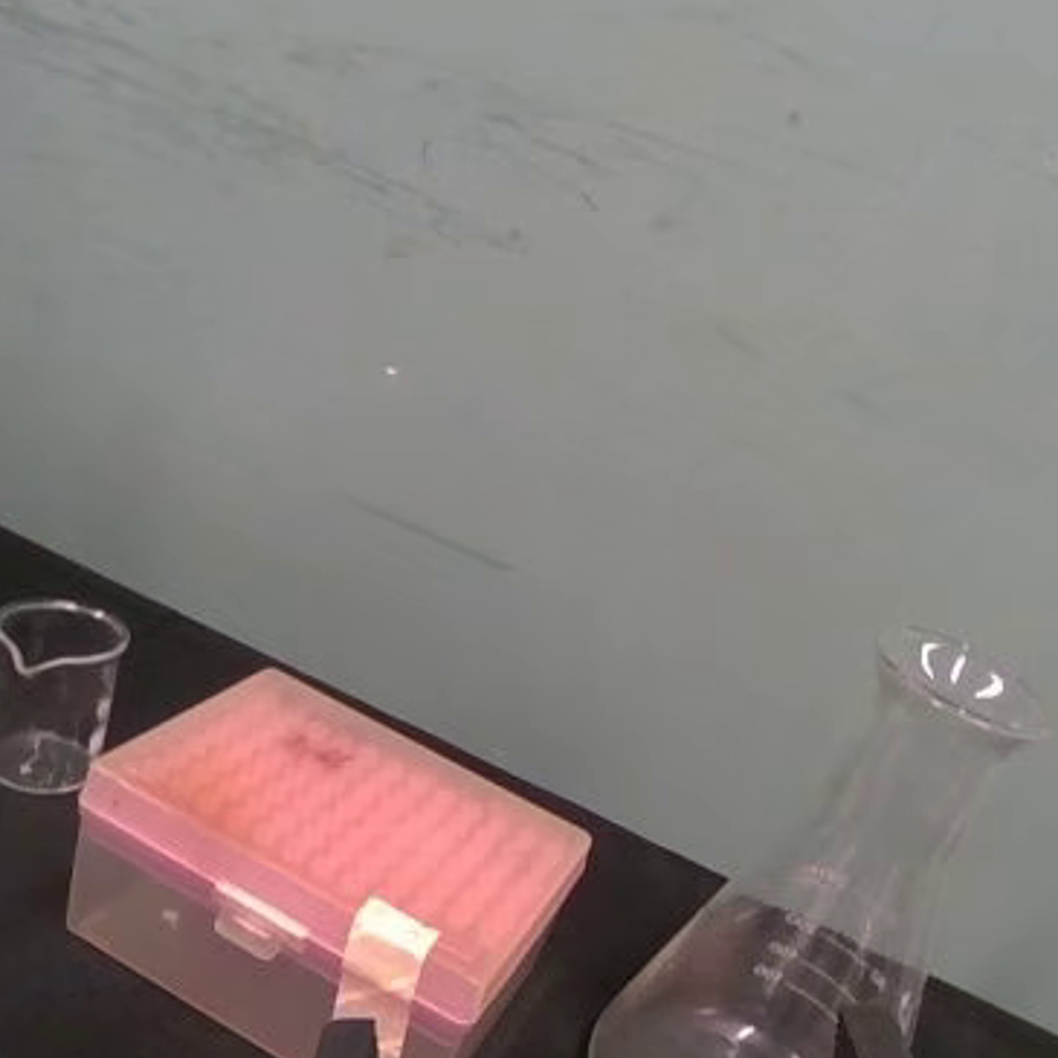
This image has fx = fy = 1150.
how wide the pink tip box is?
Roughly 11.7cm.
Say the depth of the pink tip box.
Roughly 28.5cm.
